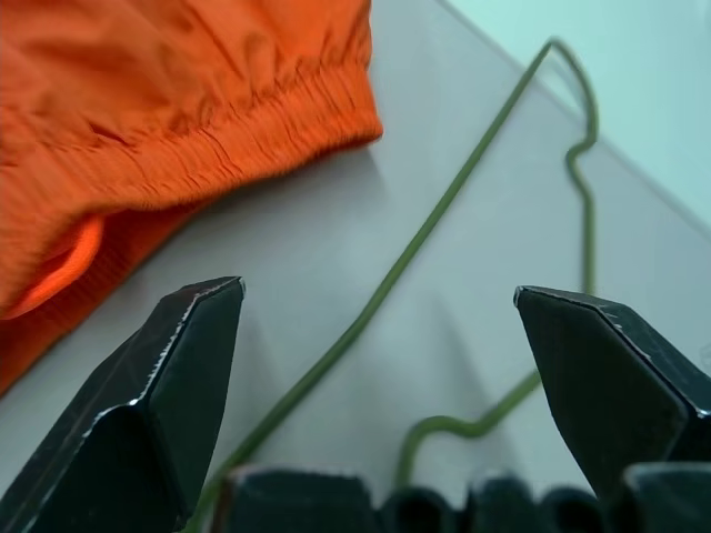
distance from camera to the spot at pixel column 312, row 393 (cm) ... 13
straight-line distance the spot at pixel column 588, row 308 to the spot at pixel column 379, row 449 (cm) ... 8
foreground pick, the spot at pixel column 588, row 308 vs the spot at pixel column 68, row 204 ... spot at pixel column 588, row 308
the spot at pixel column 79, row 119/the spot at pixel column 452, row 415 farther from lens ... spot at pixel column 452, row 415
range to the spot at pixel column 176, row 174 (cm) ... 12
range to the spot at pixel column 379, row 449 (cm) ... 13
3D dist the spot at pixel column 176, row 174 to the spot at pixel column 79, row 119 (cm) ... 3
